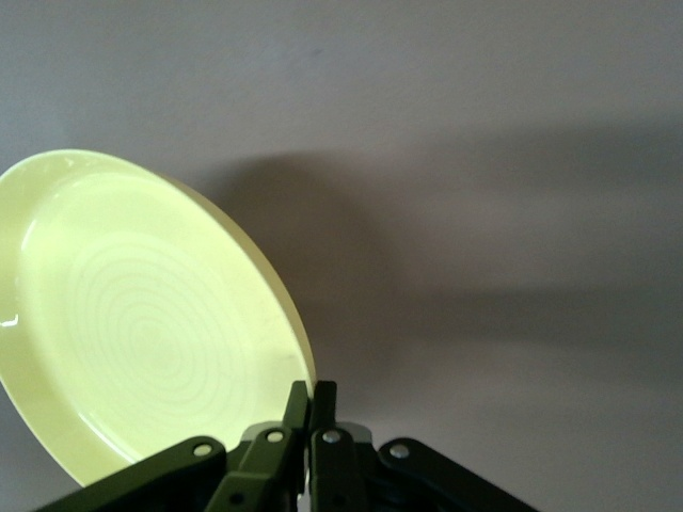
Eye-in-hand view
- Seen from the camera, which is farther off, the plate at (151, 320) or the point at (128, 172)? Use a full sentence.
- Of the plate at (151, 320) and the point at (128, 172), the one sitting further away is the plate at (151, 320).
